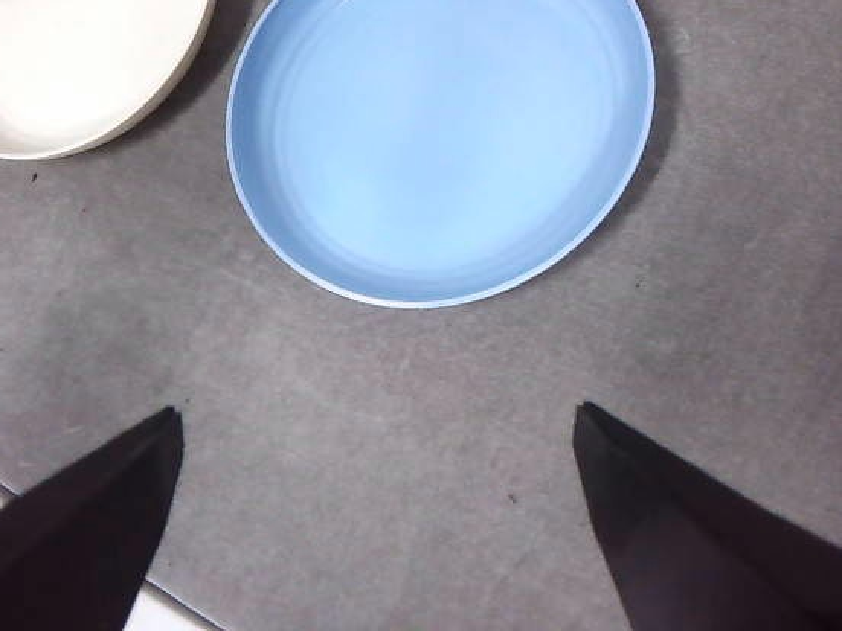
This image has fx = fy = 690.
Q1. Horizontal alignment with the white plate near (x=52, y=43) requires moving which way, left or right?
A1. Left.

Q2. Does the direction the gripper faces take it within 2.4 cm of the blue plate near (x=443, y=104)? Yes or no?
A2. No.

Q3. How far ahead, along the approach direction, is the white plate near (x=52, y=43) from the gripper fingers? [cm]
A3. About 32.8 cm.

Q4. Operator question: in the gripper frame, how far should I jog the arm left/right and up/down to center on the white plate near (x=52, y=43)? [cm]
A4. Left: 19.4 cm, up: 4.5 cm.

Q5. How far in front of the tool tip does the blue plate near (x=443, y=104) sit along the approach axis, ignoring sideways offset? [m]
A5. About 0.241 m.

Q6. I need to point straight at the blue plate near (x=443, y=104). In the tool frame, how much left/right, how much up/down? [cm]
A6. Right: 3.2 cm, up: 2.3 cm.

